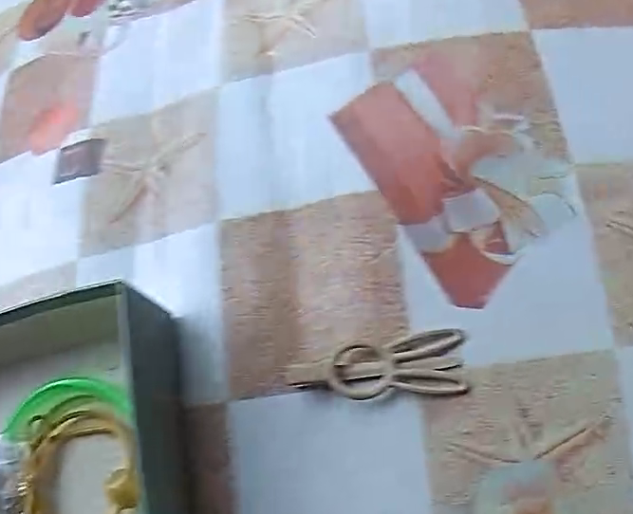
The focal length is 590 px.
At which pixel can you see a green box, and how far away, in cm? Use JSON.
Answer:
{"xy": [153, 381], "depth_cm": 17.6}

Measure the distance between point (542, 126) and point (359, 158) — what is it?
0.07m

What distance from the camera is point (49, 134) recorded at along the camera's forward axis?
10.28 inches

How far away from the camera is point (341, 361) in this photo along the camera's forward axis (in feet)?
0.61

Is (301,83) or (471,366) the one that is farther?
(301,83)

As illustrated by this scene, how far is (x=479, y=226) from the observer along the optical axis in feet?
0.63

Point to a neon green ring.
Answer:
(53, 396)

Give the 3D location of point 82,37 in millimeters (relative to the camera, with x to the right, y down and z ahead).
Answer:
(-125, -125, 284)

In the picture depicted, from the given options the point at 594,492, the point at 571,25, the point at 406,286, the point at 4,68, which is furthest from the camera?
the point at 4,68

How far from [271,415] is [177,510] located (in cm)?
4.4

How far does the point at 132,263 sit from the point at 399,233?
10.2 centimetres

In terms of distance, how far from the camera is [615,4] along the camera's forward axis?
217 millimetres

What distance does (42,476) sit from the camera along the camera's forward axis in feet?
0.62

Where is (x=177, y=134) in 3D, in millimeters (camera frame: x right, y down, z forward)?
(-58, -54, 240)

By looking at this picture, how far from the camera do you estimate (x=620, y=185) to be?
7.33 inches

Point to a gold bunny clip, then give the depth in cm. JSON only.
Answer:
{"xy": [389, 366], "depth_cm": 17.8}

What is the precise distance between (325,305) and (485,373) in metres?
0.06

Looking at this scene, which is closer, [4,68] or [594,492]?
[594,492]

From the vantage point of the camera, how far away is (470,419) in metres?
0.17

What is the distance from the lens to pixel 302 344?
19.2 centimetres
